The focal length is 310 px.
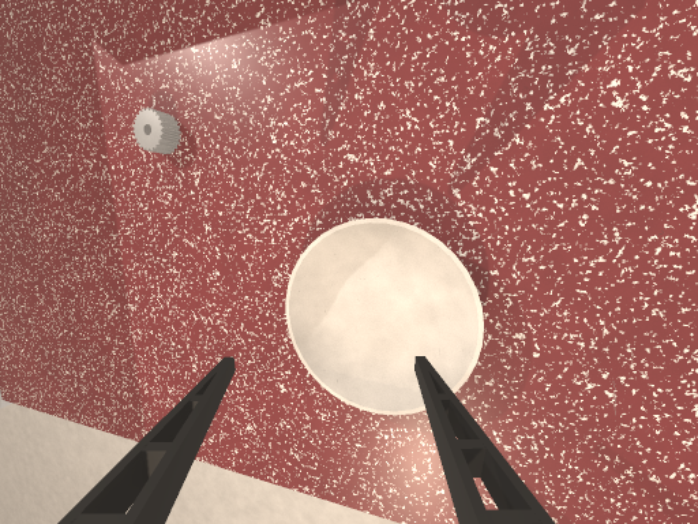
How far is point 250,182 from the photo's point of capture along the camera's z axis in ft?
0.87

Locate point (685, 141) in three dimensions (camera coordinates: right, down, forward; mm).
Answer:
(180, -65, 168)

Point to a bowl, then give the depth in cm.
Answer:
(382, 314), 23.7 cm

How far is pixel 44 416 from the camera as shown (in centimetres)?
192.5

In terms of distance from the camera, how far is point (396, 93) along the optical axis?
214mm

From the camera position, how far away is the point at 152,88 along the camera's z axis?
0.28 metres

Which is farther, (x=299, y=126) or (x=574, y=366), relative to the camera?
(x=299, y=126)

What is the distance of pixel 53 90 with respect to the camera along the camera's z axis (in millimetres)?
330

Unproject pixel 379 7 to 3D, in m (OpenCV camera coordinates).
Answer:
(0.021, -0.170, 0.210)

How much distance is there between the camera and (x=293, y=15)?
0.756 feet

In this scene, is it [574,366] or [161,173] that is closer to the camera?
[574,366]

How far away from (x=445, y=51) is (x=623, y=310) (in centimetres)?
19.4

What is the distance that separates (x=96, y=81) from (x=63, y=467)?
2.65 m

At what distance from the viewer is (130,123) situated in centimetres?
30.0

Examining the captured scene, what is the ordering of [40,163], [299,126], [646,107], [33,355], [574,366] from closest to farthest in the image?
[646,107]
[574,366]
[299,126]
[40,163]
[33,355]

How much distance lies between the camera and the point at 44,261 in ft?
1.25

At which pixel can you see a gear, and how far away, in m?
(156, 131), 0.267 m

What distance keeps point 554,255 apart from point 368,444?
0.667 ft

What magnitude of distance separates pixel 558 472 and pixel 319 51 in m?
0.34
